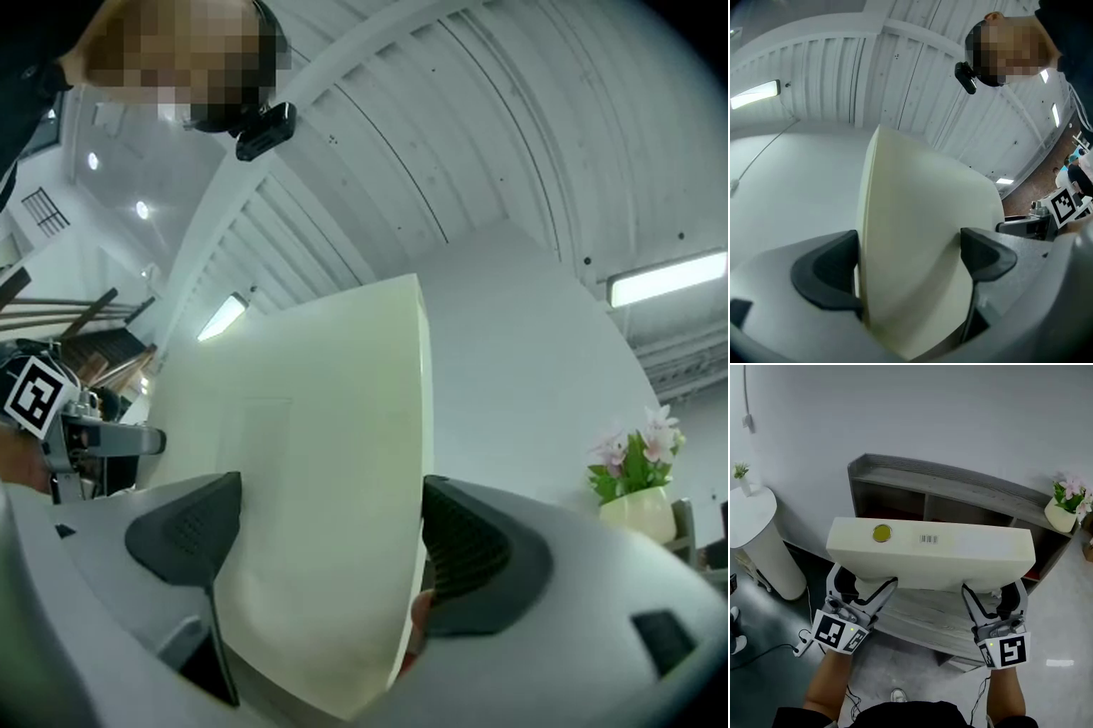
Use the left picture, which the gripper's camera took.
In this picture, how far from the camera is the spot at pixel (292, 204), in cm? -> 147.5cm
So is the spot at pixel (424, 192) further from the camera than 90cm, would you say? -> Yes
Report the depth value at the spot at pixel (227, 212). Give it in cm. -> 138.4cm
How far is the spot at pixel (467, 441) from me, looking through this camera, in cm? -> 58.0cm
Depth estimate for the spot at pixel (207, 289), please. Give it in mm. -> 2302mm
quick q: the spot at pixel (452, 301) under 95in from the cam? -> Yes
